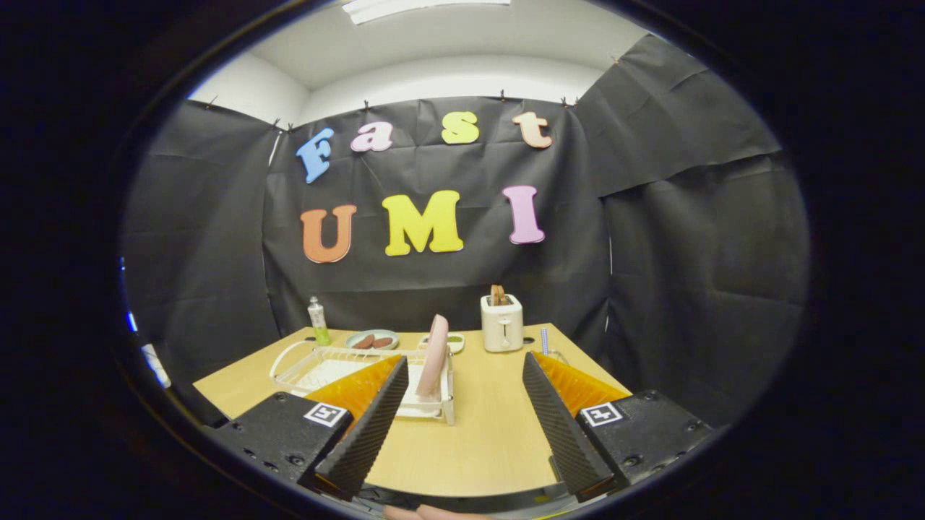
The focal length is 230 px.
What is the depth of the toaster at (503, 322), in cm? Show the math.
Physical size ≈ 11.9 cm
Edges: (482, 324), (522, 321)
Size in the image = √((522 - 482)² + (324 - 321)²) = 40 px
Depth = focal length · physical size / size in the image = 230 · 11.9 / 40 = 68.4 cm
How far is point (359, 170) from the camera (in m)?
0.951
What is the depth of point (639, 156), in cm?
64.8
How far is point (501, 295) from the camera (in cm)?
76.4
